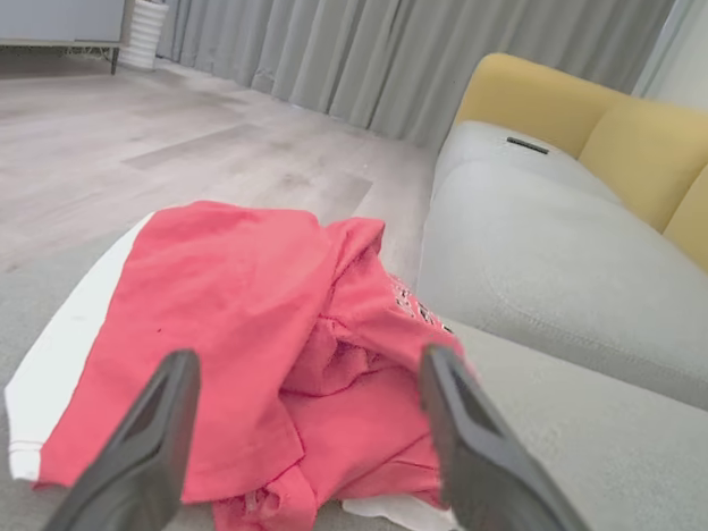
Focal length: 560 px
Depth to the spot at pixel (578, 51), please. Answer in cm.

361.5 centimetres

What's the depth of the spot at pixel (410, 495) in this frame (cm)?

25.8 centimetres

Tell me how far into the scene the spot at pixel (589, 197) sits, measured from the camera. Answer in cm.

148.5 centimetres

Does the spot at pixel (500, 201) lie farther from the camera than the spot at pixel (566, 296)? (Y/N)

Y

